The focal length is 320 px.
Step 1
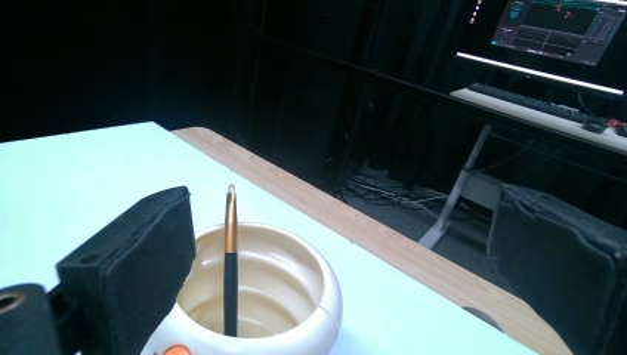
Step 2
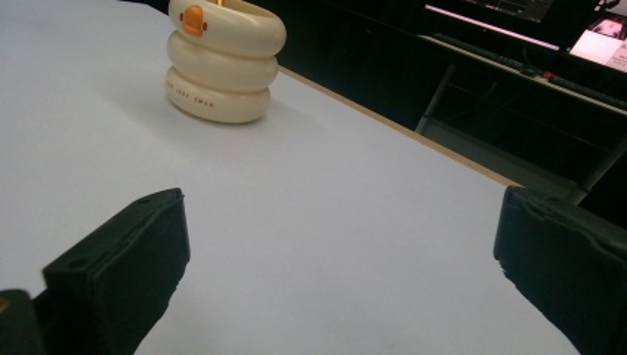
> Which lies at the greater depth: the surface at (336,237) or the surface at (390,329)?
Of the surface at (336,237) and the surface at (390,329), the one farther from the camera is the surface at (336,237).
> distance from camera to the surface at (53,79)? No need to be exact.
The scene depth at the surface at (53,79) is 0.3 m.
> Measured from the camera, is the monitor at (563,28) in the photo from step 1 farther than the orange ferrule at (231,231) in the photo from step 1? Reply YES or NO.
YES.
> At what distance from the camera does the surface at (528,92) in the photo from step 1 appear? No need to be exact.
The surface at (528,92) in the photo from step 1 sits 1.3 m from the camera.
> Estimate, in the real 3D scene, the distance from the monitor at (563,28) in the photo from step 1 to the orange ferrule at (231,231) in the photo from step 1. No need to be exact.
The 3D distance between the monitor at (563,28) in the photo from step 1 and the orange ferrule at (231,231) in the photo from step 1 comes to 1.5 m.
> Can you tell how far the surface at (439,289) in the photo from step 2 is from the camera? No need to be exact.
The surface at (439,289) in the photo from step 2 sits 0.2 m from the camera.
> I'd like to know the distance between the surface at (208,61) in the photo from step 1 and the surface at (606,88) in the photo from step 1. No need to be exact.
The actual distance between the surface at (208,61) in the photo from step 1 and the surface at (606,88) in the photo from step 1 is close to 1.5 m.
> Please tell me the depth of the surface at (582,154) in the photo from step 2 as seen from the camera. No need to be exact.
Measured from the camera, the surface at (582,154) in the photo from step 2 is 1.5 m away.
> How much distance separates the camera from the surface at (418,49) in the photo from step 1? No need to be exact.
From the look of it, the surface at (418,49) in the photo from step 1 is 1.8 m from the camera.
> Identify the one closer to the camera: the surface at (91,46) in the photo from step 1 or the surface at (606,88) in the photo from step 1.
Out of the surface at (91,46) in the photo from step 1 and the surface at (606,88) in the photo from step 1, closest to the camera is the surface at (91,46) in the photo from step 1.
